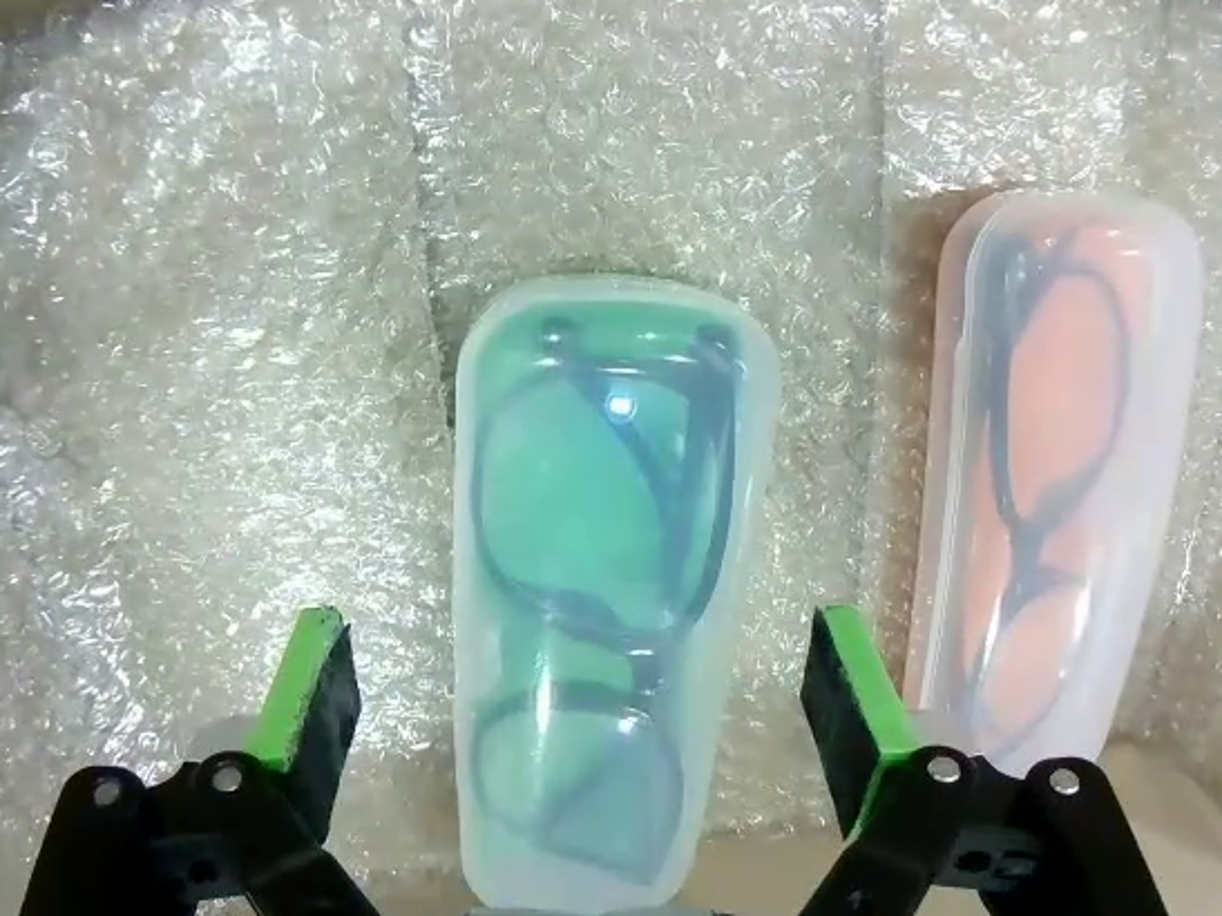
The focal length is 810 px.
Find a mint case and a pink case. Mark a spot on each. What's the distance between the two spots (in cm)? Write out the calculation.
Mint case: pixel (604, 588), depth ≈ 15.3 cm
Pink case: pixel (1051, 479), depth ≈ 16.0 cm
Offset in the image plane ≈ 9.8 cm
Depth offset = 16.0 - 15.3 = 0.7 cm
Straight-line distance = sqrt(offset in the image plane^2 + depth offset^2) = sqrt(9.8^2 + 0.7^2) = 9.8 cm
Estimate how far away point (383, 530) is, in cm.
17.0
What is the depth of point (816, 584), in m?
0.187
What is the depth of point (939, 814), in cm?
8.8
